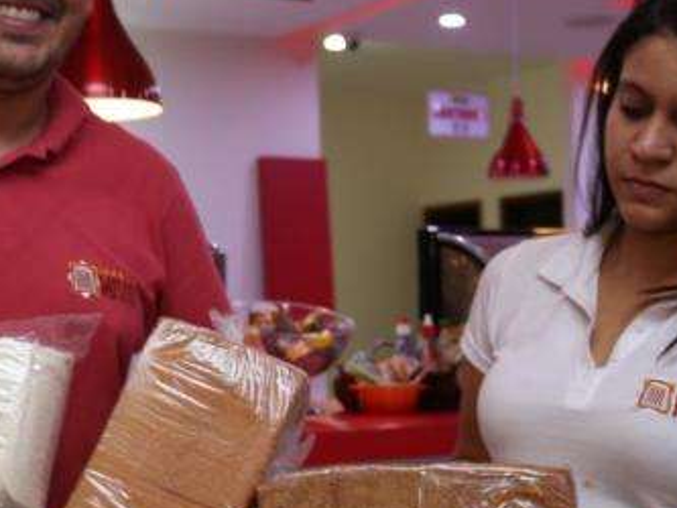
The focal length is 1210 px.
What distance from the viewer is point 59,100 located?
5.37ft

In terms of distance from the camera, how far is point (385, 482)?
1.28 m

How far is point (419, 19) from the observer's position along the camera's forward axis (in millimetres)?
8360

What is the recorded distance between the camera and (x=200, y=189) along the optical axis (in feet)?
28.2

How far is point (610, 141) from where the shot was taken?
144cm

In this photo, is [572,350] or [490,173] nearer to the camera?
[572,350]

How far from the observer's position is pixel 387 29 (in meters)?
8.62

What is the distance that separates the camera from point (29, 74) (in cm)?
148

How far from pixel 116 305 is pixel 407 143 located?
1239 centimetres

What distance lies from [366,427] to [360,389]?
40 cm

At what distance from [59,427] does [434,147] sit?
41.2 feet

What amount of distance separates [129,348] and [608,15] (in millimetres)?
7551

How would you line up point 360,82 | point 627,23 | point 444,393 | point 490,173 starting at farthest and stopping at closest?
point 360,82
point 490,173
point 444,393
point 627,23

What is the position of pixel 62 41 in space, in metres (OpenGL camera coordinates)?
(-0.35, 0.27, -1.51)

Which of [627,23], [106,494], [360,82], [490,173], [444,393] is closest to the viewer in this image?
[106,494]

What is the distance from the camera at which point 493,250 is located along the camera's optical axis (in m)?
3.25

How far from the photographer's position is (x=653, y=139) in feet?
4.50

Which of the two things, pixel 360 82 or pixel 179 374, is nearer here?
pixel 179 374

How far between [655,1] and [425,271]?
182 centimetres

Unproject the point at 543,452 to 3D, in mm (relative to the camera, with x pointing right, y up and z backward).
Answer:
(230, -223, -1390)

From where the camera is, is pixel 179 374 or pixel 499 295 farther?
pixel 499 295

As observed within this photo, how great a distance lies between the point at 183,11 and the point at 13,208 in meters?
6.59

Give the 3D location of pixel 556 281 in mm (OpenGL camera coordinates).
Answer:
(267, -34, -1520)
